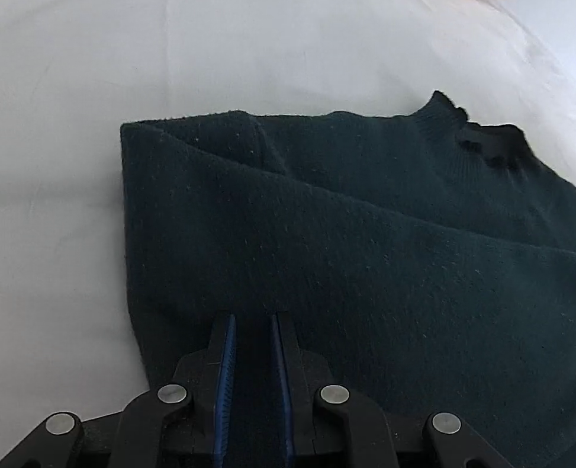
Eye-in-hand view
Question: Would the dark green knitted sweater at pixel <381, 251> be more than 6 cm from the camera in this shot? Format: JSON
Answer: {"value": true}

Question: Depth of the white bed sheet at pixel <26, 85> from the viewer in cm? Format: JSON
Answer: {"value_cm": 16.2}

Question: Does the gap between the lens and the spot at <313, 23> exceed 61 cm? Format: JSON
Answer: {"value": false}

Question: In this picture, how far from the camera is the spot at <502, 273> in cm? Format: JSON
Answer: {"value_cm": 16.9}

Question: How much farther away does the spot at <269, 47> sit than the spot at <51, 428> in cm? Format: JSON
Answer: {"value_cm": 17.8}

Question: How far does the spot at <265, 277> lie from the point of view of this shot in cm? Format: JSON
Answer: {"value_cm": 12.8}

